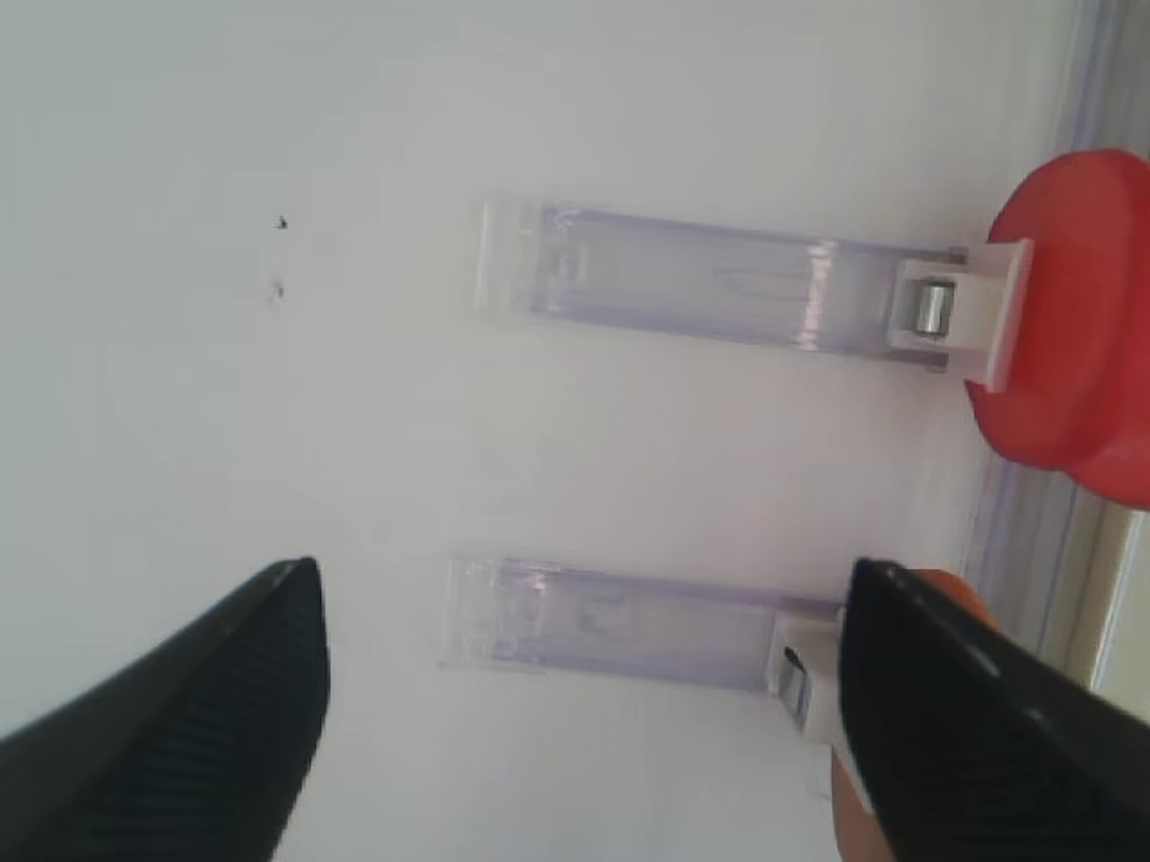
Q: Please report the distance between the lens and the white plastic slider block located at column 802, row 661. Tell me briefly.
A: Estimated at 26 cm.
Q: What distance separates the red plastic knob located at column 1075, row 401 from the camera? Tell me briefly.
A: Roughly 20 cm.
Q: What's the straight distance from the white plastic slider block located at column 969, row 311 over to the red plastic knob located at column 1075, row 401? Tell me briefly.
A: Close to 4 cm.
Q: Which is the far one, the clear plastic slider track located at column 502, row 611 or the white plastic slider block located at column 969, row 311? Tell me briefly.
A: The clear plastic slider track sits farther back.
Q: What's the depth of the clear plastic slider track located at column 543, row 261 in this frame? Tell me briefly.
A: Depth: 27 cm.
